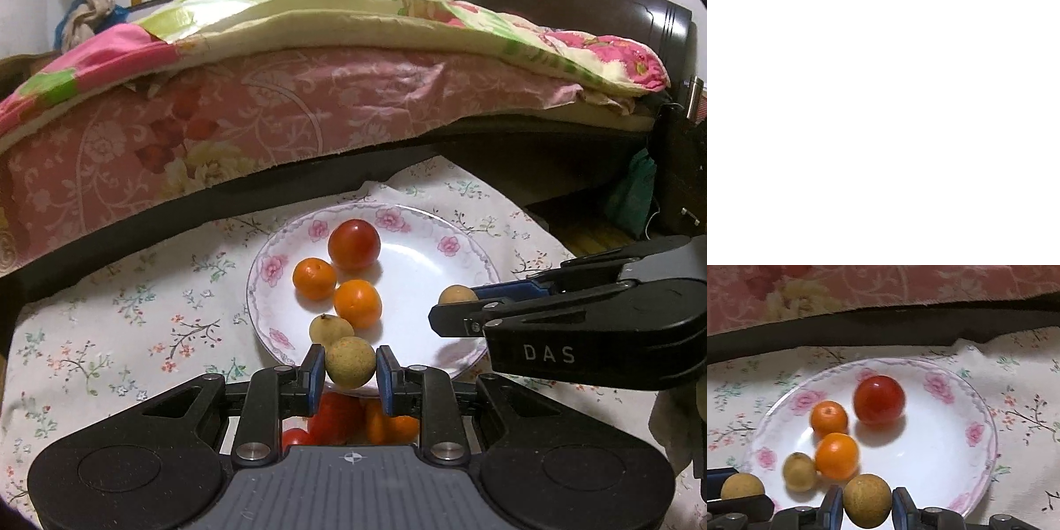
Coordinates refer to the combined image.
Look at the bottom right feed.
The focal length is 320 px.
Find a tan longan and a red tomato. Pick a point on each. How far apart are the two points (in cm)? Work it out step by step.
Tan longan: pixel (800, 472), depth ≈ 21.8 cm
Red tomato: pixel (878, 399), depth ≈ 23.8 cm
Difference in the image plane ≈ 7.6 cm
Depth difference = 23.8 - 21.8 = 2.0 cm
Straight-line distance = √(difference in the image plane² + depth difference²) = √(7.6² + 2.0²) = 7.9 cm
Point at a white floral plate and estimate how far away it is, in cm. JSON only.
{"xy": [948, 448], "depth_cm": 22.7}
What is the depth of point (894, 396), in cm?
23.8
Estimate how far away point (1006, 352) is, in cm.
29.2
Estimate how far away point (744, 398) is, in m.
0.339
